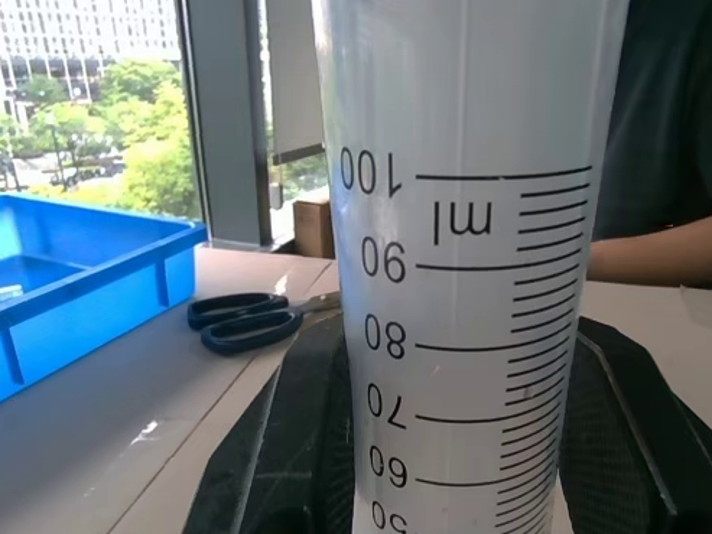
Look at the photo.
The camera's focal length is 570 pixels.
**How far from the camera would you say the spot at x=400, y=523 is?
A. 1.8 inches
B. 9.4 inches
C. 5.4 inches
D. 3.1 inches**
D

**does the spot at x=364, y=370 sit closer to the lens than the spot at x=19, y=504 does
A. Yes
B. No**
A

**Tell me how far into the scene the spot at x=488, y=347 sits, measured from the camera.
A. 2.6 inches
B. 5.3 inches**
A

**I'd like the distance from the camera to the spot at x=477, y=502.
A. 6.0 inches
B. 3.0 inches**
B

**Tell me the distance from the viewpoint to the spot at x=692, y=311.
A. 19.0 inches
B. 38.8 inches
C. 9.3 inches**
A

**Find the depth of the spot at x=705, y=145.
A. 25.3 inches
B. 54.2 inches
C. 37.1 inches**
A

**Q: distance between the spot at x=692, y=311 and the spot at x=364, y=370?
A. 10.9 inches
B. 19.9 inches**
B

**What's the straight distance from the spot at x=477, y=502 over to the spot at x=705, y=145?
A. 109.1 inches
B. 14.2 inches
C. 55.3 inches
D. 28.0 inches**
D

